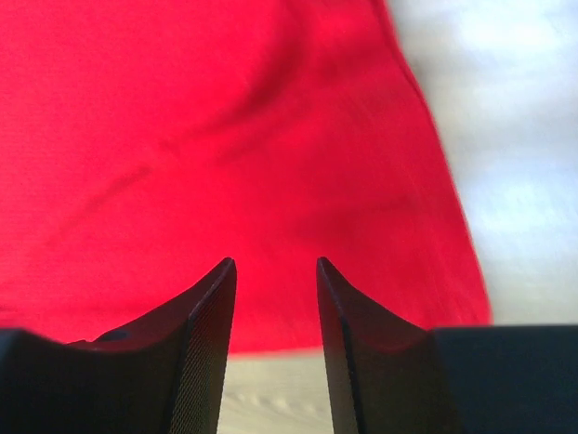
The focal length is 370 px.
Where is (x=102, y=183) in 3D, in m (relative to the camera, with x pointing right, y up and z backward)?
(-0.118, 0.021, -0.230)

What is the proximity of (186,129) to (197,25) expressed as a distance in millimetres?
51

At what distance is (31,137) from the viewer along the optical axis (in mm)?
235

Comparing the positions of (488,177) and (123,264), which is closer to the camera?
(488,177)

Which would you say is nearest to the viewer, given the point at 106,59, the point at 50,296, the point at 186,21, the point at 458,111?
the point at 458,111

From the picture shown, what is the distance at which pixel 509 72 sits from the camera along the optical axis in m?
0.14

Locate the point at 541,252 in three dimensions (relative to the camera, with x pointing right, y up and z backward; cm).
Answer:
(11.3, -1.6, -16.4)

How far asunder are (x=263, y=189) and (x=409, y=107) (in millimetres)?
82

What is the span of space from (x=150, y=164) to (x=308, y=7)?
122mm

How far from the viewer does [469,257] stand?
0.572 ft

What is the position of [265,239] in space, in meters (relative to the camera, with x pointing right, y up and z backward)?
(-0.013, -0.013, -0.207)

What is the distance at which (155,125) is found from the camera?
203 millimetres

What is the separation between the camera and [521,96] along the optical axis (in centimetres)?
14.5

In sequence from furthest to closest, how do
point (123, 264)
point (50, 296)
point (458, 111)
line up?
point (50, 296) → point (123, 264) → point (458, 111)

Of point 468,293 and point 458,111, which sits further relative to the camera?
point 468,293

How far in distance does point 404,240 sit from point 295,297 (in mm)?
72

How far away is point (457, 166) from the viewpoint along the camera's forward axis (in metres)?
0.16

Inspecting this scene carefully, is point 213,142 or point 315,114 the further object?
point 213,142

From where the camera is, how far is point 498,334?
1.32 inches

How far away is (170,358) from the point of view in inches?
2.65

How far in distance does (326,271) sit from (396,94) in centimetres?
8.5

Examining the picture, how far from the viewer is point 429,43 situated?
149 millimetres

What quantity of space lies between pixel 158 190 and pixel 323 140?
0.347 feet
